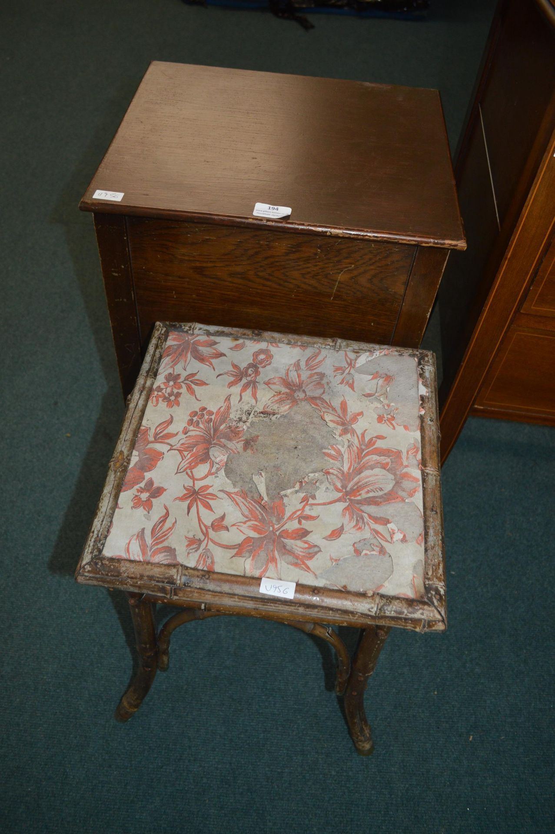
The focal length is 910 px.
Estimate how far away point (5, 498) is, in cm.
141.8
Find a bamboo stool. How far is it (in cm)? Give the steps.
Pixel: (276, 496)
Endpoints: (109, 476), (440, 516)
Apparent span = sqrt((440 - 109)^2 + (516 - 476)^2) = 333 px
True span ≈ 37.2 cm
Distance = focal length * true span / apparent span = 910 * 37.2 / 333 = 101.7 cm
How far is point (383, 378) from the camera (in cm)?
110.6
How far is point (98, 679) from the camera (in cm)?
125.2
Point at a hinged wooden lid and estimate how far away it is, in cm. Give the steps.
Pixel: (284, 154)
Endpoints: (114, 141), (450, 171)
Apparent span = sqrt((450 - 114)^2 + (171 - 141)^2) = 337 px
True span ≈ 42.9 cm
Distance = focal length * true span / apparent span = 910 * 42.9 / 337 = 115.8 cm
